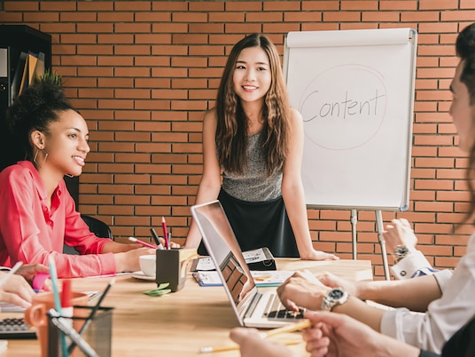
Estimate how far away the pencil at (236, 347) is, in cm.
100.9
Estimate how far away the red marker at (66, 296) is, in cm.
88.8
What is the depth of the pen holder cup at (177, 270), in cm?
147.2
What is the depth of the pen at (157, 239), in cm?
156.5
